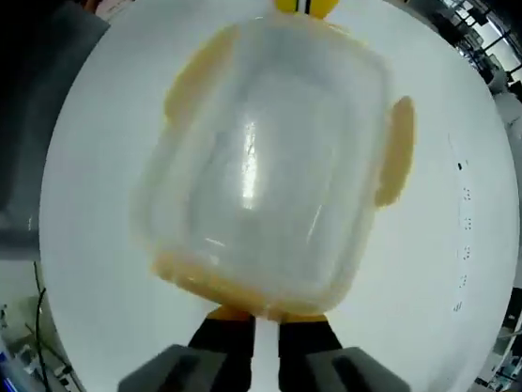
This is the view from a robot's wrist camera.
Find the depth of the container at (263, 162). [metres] Estimated at 0.160 meters.
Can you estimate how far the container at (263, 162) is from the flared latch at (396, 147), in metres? approx 0.144 meters
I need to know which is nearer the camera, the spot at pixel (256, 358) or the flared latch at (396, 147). That's the spot at pixel (256, 358).
